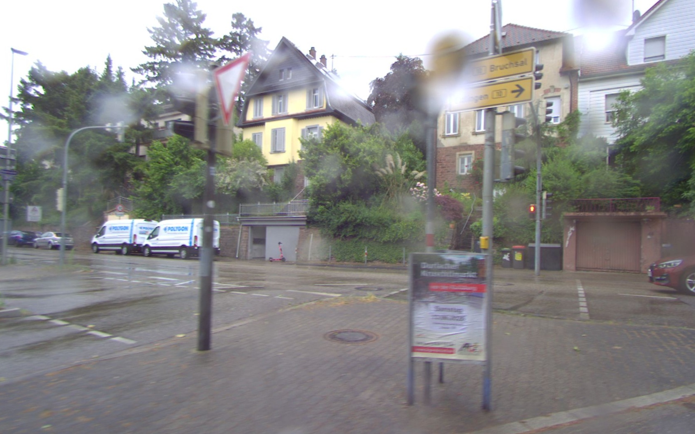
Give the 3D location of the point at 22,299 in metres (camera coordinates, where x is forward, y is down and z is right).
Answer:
(7.91, 1.60, -6.54)

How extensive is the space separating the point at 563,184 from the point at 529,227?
2390mm

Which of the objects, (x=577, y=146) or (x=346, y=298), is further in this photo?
(x=577, y=146)

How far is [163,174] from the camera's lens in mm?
30947

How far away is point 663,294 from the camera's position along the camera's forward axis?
9655mm

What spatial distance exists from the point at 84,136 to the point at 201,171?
16.6 metres

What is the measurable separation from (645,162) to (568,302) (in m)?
17.0

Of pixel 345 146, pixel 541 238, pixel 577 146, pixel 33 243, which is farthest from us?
pixel 33 243

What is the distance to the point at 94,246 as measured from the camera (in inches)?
1161

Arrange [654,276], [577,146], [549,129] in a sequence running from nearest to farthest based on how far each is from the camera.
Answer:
[549,129] → [654,276] → [577,146]

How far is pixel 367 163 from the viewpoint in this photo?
88.7 feet

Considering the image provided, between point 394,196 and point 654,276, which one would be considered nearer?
point 654,276

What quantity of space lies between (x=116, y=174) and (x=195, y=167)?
1338 cm

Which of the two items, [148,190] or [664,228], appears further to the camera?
[148,190]

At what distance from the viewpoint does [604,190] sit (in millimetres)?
19611

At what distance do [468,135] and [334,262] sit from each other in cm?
1521

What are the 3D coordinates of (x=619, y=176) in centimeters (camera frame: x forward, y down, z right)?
(1976, -183, 1295)

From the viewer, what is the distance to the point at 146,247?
26339 millimetres

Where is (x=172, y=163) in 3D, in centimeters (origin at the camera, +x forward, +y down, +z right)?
(3129, -400, -1364)

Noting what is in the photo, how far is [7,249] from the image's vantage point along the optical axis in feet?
57.8

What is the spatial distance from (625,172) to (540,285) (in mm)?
15205

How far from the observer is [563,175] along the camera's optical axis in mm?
18766

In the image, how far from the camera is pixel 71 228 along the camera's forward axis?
38.3 metres
